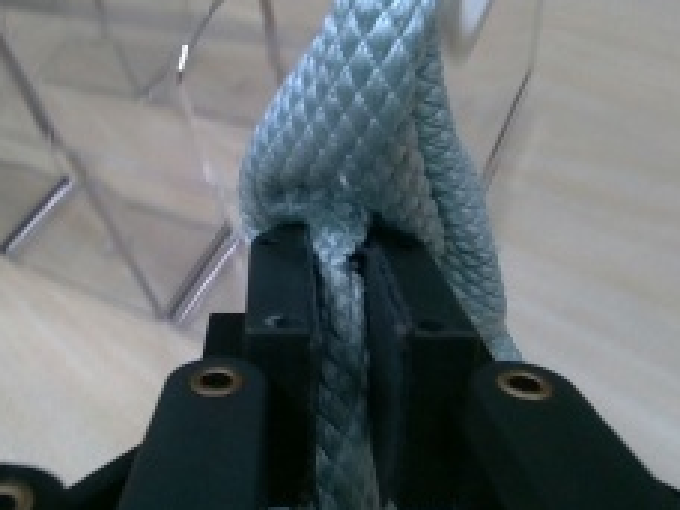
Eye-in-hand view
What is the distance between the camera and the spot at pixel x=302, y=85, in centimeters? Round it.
9 centimeters.
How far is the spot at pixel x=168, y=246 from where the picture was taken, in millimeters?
234 millimeters.
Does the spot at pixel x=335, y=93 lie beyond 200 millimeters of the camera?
Nope.
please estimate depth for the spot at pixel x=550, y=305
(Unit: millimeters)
209 millimeters.
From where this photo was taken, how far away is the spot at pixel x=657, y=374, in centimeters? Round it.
19 centimeters.
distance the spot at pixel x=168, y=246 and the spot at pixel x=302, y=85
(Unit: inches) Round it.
6 inches.
